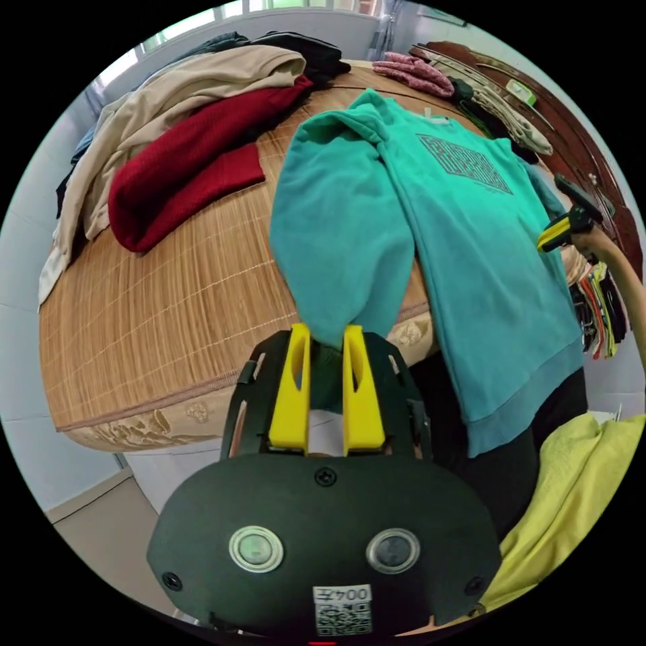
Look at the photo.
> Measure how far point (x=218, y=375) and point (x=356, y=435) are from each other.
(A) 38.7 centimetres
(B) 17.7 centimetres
(B)
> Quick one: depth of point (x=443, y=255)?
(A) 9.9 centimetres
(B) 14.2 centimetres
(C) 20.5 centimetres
(C)
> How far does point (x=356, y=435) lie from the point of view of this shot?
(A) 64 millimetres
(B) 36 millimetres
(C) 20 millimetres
(A)
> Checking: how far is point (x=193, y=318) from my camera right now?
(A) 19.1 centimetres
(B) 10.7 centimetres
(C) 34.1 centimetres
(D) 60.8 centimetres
(A)
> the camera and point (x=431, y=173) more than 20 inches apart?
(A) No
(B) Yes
(A)
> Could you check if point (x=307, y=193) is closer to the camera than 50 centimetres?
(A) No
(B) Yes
(B)
